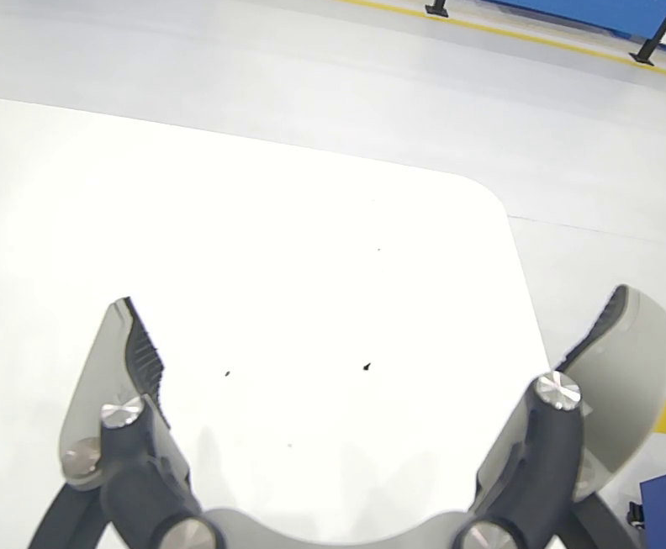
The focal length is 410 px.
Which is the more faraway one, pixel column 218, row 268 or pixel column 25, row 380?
pixel column 218, row 268
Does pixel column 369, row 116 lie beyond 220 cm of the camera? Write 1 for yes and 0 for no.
0
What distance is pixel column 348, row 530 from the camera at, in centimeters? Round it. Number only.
21
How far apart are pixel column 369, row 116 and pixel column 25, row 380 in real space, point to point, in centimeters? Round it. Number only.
156
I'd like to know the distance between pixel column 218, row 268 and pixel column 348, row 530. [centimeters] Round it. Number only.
20
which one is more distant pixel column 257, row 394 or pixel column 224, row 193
pixel column 224, row 193
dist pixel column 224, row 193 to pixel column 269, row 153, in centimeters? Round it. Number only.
7
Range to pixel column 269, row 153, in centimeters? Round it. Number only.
40
